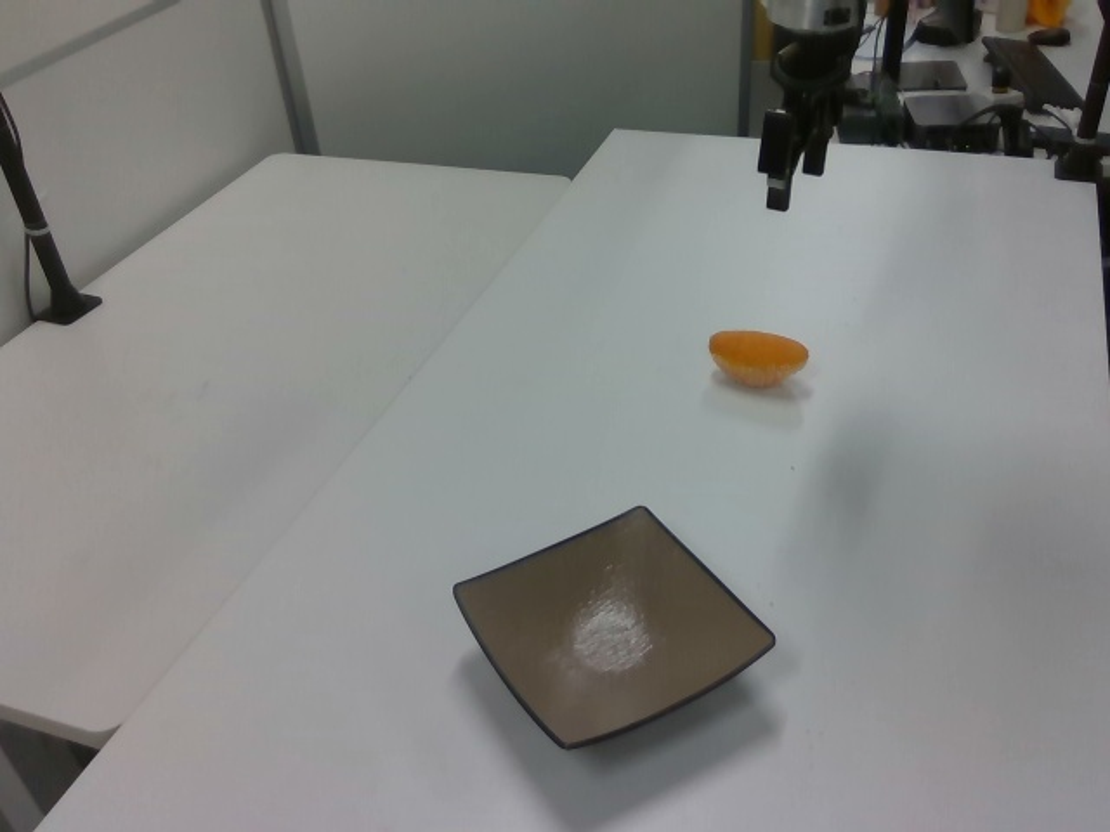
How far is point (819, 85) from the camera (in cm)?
96.6
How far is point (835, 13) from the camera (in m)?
0.921
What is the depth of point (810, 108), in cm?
99.7
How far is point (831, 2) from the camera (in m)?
0.915
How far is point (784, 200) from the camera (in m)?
1.026
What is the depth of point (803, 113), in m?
0.986
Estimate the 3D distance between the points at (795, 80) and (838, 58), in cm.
4.2
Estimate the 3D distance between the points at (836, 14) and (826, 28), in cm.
1.4
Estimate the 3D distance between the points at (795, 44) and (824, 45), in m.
0.027
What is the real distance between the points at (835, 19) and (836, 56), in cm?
3.8
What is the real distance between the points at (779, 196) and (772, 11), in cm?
16.8
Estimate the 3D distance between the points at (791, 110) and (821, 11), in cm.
9.2
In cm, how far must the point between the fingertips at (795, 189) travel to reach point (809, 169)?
4.4
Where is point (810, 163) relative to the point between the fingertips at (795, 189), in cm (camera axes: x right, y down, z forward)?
2.1, -3.2, 2.3
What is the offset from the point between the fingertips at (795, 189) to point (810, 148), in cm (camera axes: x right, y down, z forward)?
1.9, -4.6, 1.4
